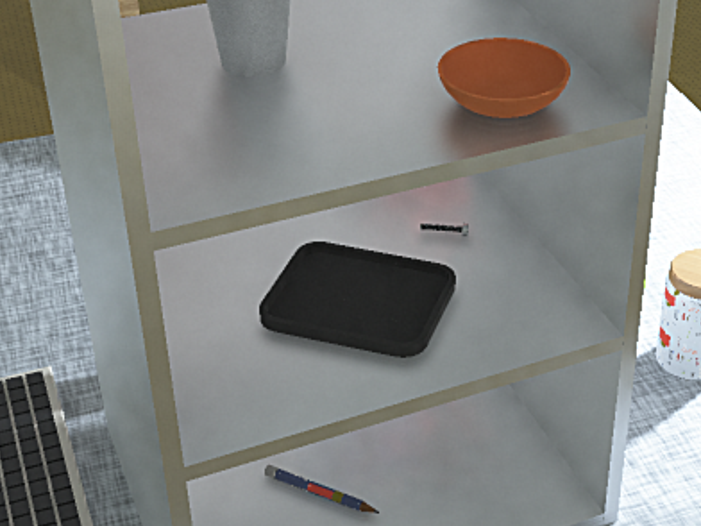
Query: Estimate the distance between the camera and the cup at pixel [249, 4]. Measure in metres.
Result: approximately 0.964 meters
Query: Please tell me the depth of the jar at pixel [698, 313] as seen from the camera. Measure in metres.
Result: approximately 1.283 meters
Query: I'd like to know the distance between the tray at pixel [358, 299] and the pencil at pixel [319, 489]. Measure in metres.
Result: approximately 0.200 meters
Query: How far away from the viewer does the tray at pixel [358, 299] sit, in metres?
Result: approximately 1.109 meters
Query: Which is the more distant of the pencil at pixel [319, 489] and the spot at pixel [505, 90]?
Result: the pencil at pixel [319, 489]
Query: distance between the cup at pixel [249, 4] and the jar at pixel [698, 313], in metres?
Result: approximately 0.567 meters
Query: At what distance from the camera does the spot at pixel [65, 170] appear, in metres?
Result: approximately 1.112 meters
